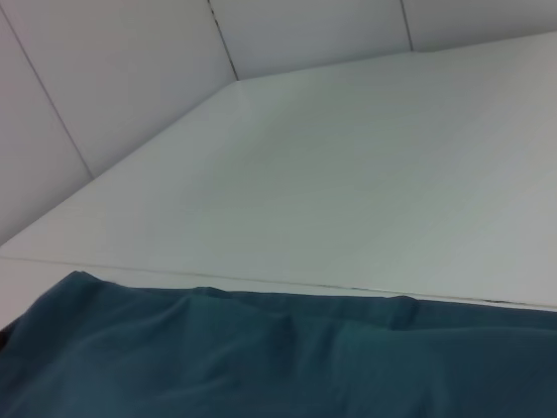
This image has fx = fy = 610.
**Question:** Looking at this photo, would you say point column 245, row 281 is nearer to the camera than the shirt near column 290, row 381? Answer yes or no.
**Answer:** No.

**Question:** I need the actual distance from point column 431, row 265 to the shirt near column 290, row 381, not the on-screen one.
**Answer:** The distance is about 147 millimetres.

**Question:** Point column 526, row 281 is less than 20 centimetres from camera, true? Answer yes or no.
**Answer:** No.

